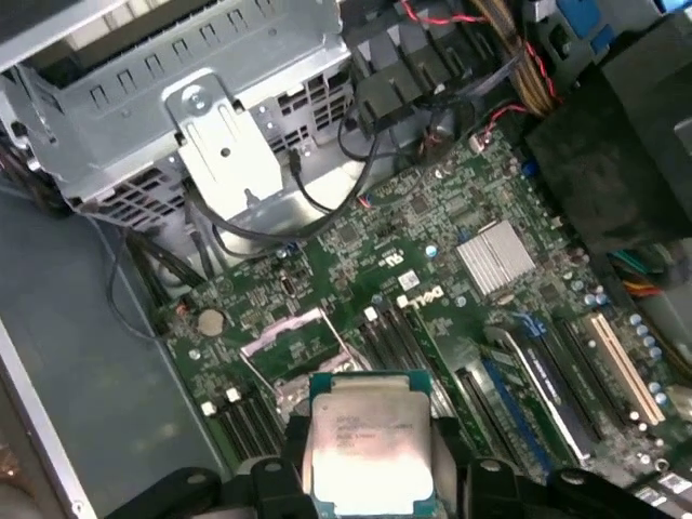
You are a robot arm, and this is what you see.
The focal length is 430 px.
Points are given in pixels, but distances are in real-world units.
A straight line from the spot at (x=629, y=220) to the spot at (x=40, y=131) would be 31.9 cm long.
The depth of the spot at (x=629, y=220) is 24.5 cm.
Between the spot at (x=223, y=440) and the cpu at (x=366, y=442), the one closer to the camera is the cpu at (x=366, y=442).
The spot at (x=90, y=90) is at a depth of 25.5 cm.
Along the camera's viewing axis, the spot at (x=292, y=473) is 10.5 cm out.
